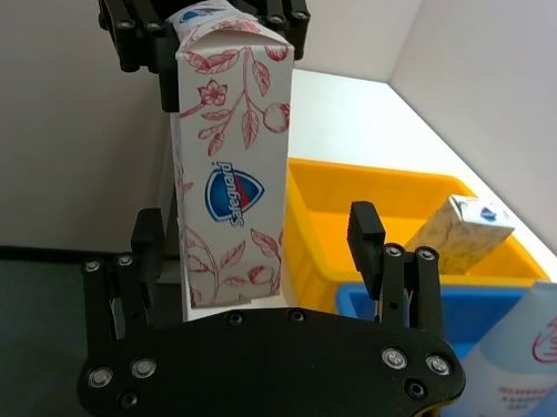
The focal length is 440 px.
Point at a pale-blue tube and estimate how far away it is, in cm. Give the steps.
Location: (552, 347)
Endpoints: (489, 330), (549, 389)
Span in the image = sqrt((549 - 489)**2 + (389 - 330)**2) = 84 px
Real span ~ 4.9 cm
Depth = focal length * real span / span in the image = 440 * 4.9 / 84 = 25.7 cm
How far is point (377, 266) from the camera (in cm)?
15.4
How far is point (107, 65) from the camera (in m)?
0.90
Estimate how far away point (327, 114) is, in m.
0.82
